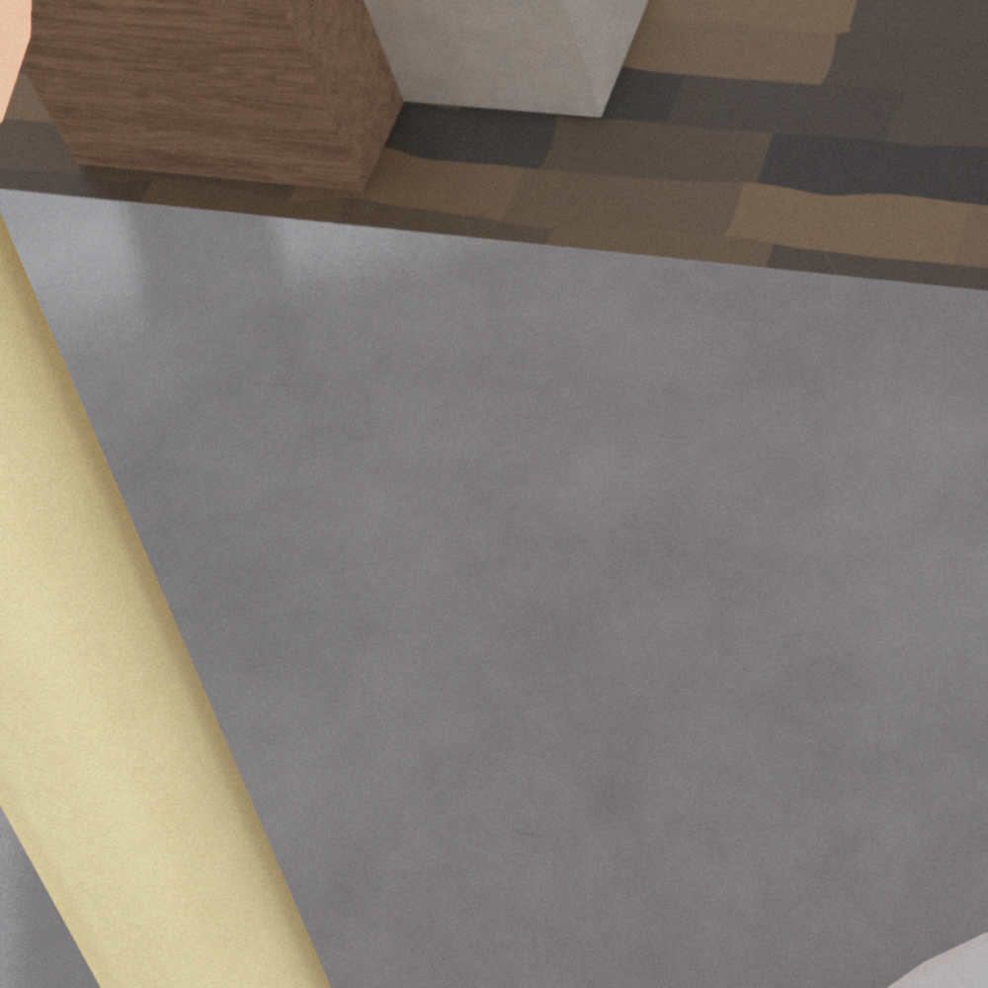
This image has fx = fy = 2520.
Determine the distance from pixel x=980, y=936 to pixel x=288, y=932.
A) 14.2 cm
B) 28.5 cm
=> B) 28.5 cm
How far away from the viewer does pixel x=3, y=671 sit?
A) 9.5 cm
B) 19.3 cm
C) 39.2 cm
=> C) 39.2 cm
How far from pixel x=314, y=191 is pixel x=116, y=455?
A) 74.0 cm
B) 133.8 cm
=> B) 133.8 cm
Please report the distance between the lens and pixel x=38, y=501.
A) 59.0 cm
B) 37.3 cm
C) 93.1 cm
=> B) 37.3 cm
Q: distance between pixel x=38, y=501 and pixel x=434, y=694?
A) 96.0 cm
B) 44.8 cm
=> B) 44.8 cm
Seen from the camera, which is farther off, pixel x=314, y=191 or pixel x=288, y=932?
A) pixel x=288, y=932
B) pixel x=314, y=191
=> B) pixel x=314, y=191
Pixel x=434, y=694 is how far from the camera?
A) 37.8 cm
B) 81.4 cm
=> B) 81.4 cm
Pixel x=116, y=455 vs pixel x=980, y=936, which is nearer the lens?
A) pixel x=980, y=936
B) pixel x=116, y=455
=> A) pixel x=980, y=936
